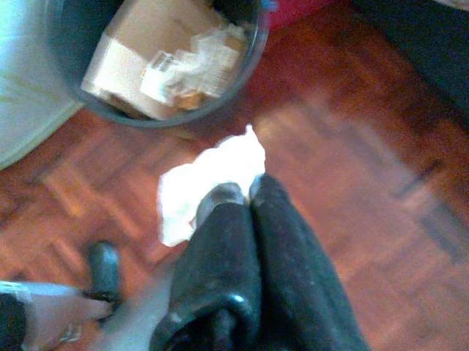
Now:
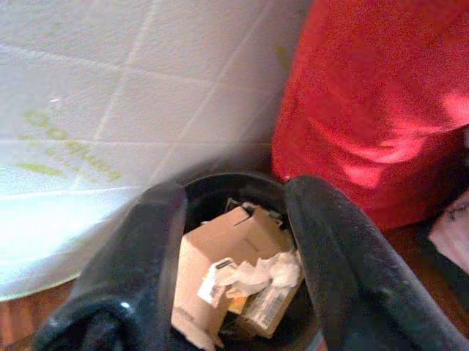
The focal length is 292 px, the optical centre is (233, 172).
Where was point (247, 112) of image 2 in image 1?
out of view
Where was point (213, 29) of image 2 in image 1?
out of view
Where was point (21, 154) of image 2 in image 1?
out of view
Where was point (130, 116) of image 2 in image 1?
out of view
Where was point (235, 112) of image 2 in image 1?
out of view
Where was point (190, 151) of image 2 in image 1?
out of view
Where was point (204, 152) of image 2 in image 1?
out of view
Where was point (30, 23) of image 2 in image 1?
out of view
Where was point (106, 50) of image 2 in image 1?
out of view
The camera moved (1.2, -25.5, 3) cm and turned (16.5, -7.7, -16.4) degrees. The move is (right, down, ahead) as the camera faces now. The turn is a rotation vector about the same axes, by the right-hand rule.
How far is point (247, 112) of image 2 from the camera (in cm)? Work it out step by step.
Same point in image 1: out of view, so can't triangulate
Depth by eye ≈ 42.5 cm
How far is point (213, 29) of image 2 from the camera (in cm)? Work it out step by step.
Same point in image 1: out of view, so can't triangulate
Depth by eye ≈ 26.2 cm
